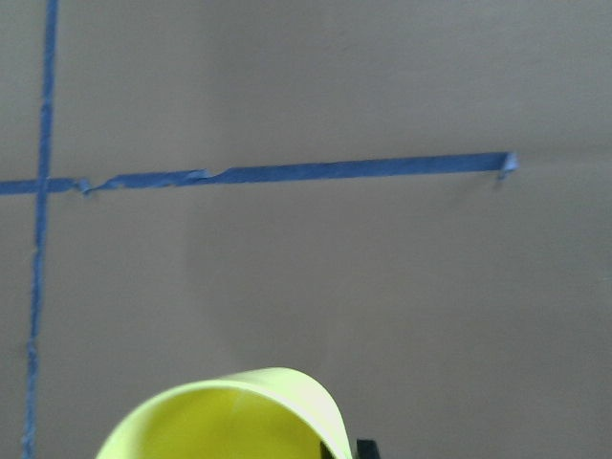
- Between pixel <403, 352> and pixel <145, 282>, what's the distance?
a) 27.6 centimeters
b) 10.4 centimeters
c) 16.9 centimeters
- c)
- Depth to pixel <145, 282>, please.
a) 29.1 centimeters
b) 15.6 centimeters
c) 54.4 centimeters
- a)
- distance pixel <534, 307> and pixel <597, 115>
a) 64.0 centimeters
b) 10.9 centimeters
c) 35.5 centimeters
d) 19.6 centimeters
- b)
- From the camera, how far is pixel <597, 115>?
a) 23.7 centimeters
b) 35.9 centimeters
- a)
